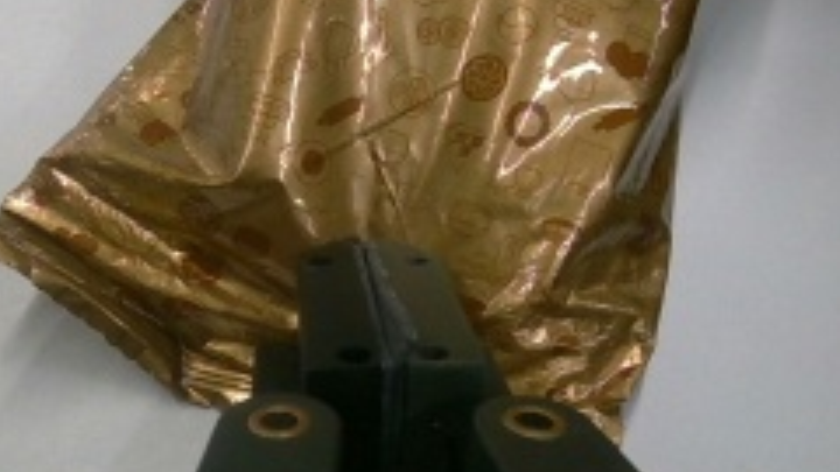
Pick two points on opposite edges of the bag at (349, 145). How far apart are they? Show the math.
Real span: about 8.1 cm
Edge pixels: (78, 121), (674, 174)
Span in the image = sqrt((674 - 78)^2 + (174 - 121)^2) = 598 px
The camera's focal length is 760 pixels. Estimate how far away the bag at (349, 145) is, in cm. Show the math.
Distance = focal length * real span / span in the image = 760 * 8.1 / 598 = 10.3 cm
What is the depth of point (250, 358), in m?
0.10
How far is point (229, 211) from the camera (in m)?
0.10
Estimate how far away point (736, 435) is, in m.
0.11
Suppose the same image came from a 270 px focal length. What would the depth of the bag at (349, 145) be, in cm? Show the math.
Distance = focal length * real span / span in the image = 270 * 8.1 / 598 = 3.7 cm
